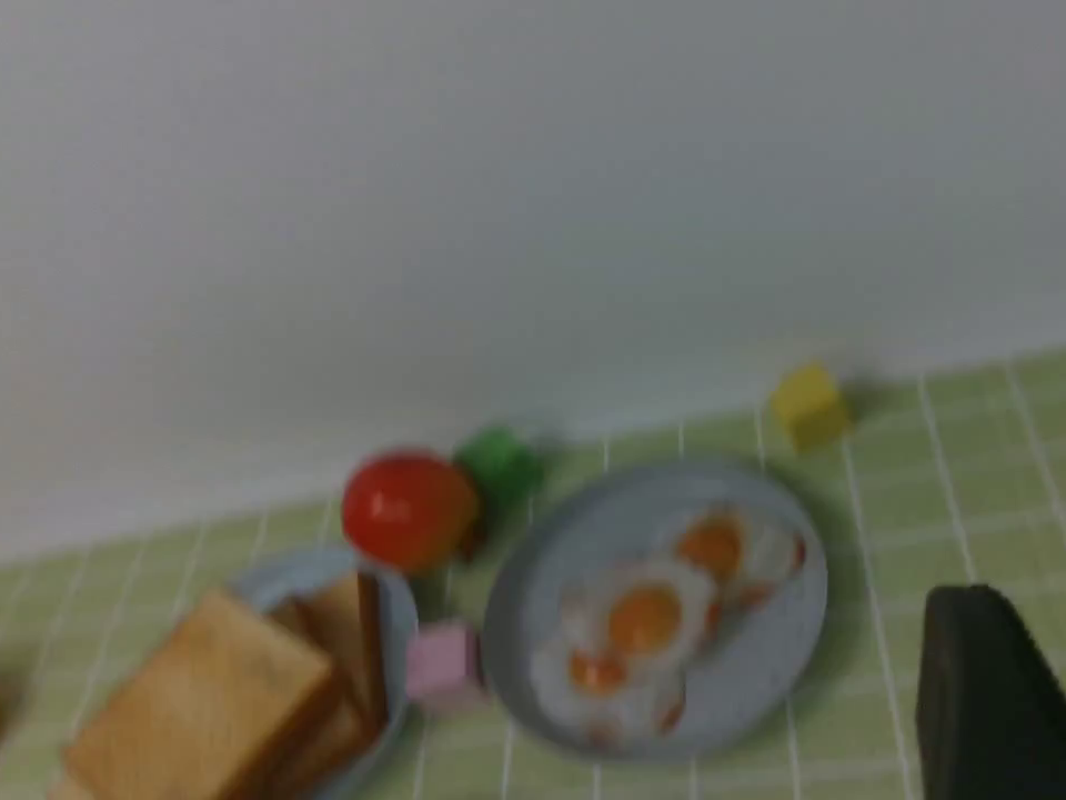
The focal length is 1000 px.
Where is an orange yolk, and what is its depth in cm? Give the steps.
Pixel: (643, 620)
Edges: (638, 587), (649, 653)
Span in the image = √((649 - 638)² + (653 - 587)²) = 67 px
Actual span ≈ 3.4 cm
Distance from the camera = focal length × actual span / span in the image = 1000 × 3.4 / 67 = 50.7 cm
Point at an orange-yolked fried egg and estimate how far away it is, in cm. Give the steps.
Pixel: (619, 712)
Edges: (588, 742), (612, 669)
Span in the image = √((612 - 588)² + (742 - 669)²) = 77 px
Actual span ≈ 3.6 cm
Distance from the camera = focal length × actual span / span in the image = 1000 × 3.6 / 77 = 46.8 cm
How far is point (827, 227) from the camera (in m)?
0.522
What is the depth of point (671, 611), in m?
0.504
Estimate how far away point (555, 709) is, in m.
0.503
